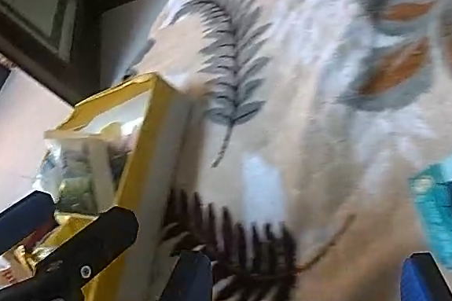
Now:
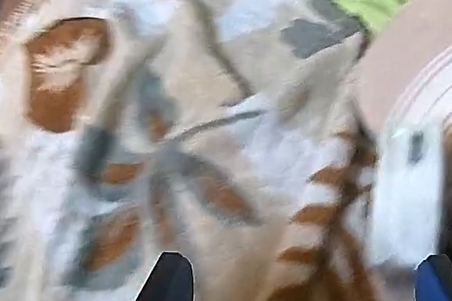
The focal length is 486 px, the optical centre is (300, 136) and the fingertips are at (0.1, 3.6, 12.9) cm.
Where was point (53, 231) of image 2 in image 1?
[330, 58]
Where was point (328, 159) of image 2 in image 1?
out of view
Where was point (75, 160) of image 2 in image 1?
out of view
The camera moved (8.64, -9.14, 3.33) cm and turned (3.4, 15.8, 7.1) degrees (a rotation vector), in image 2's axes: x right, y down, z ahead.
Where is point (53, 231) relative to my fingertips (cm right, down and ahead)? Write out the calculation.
Match in image 1: (330, 58)
Lens distortion: too large to triangulate
Depth by eye ≈ 28.1 cm
Right of the camera ≈ -16.0 cm
Down from the camera ≈ 6.2 cm
Offset = (right, down, depth) − fingertips = (-16.0, 6.2, 28.1) − (0.1, 3.6, 12.9) = (-16.1, 2.6, 15.2) cm
Would the fingertips close on that exact spot? no
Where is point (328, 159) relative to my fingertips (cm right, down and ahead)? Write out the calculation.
Match in image 1: out of view, so can't triangulate
Depth by eye ≈ 23.9 cm
Right of the camera = (x − centre x) × depth / focal length = (328 − 300) × 23.9 / 486 = 1.4 cm
Down from the camera = (y − centre y) × depth / focal length = (159 − 136) × 23.9 / 486 = 1.1 cm
Offset = (right, down, depth) − fingertips = (1.4, 1.1, 23.9) − (0.1, 3.6, 12.9) = (1.3, -2.5, 11.0) cm
Would the fingertips close on that exact spot? no
